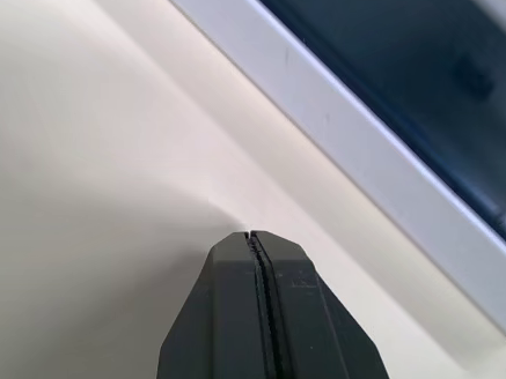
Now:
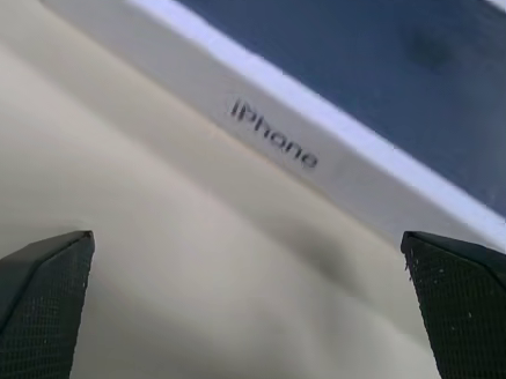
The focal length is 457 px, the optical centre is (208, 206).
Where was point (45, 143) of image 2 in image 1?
[81, 166]
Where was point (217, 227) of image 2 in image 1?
hidden
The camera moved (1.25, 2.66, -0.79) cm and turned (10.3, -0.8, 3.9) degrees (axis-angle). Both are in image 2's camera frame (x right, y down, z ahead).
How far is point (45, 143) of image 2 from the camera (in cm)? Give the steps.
Same point in image 1: (81, 166)
Lens distortion: small
Corrected for the turn = (81, 166) rotated by (-10.3, 0.8, -3.9) degrees = (88, 257)
Disparity in y = 257 − 143 = 114 px
Pixels from centre = 257 − 206 = 51 px
Depth = (focal length × move down − pixels from centre × move ahead) / disparity = (457 × 2.66 − 51 × (-0.79)) / 114 = (1215.62 − (-40.29)) / 114 = 1255.91 / 114 = 11.0 cm
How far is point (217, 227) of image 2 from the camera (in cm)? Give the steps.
Same point in image 1: hidden, so can't triangulate
Estimated depth ≈ 11.3 cm
